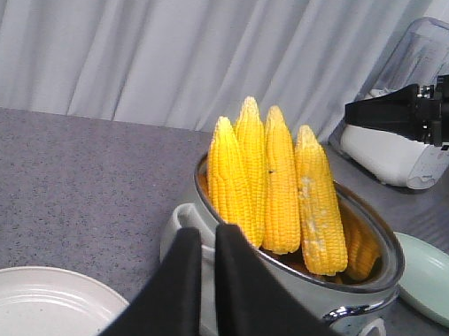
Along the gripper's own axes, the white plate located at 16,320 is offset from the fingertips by 160 millimetres left, 210 millimetres down and 202 millimetres forward.
